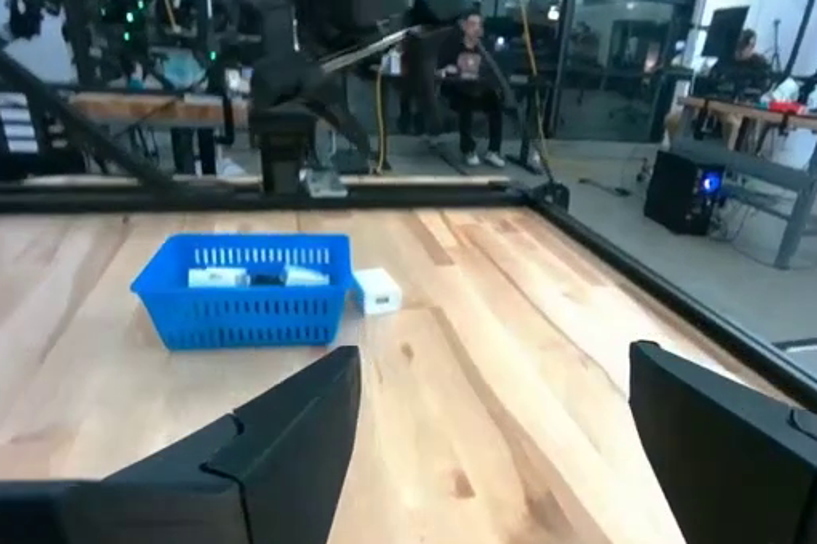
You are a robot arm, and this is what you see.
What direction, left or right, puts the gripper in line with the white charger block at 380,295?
left

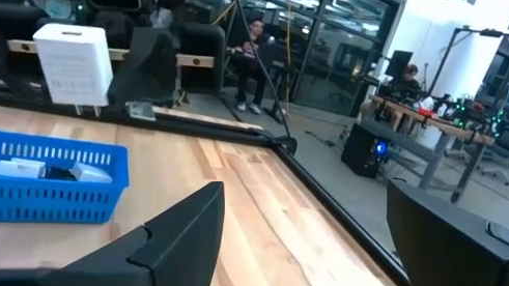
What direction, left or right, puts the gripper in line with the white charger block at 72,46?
left

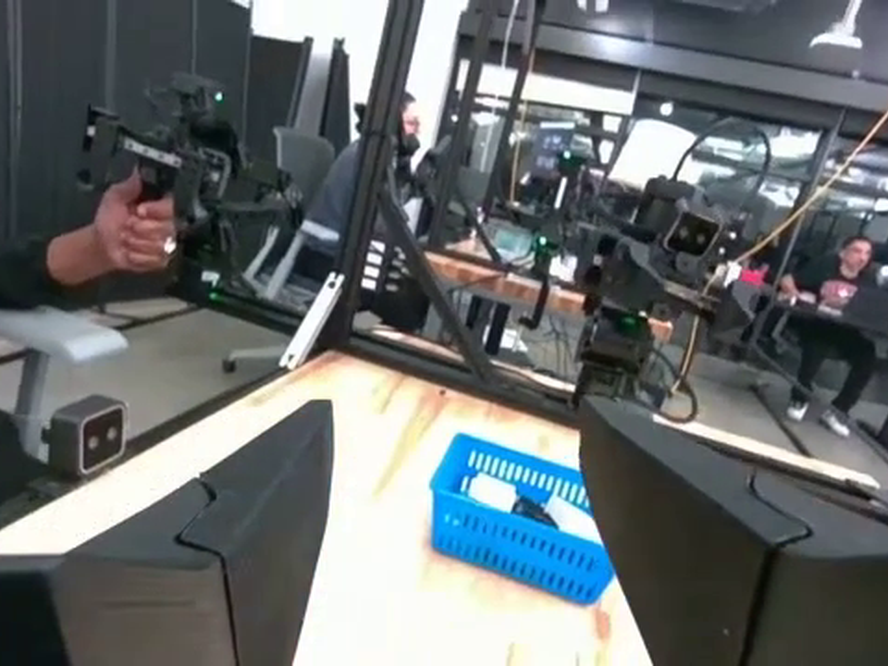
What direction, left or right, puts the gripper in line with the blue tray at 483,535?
right

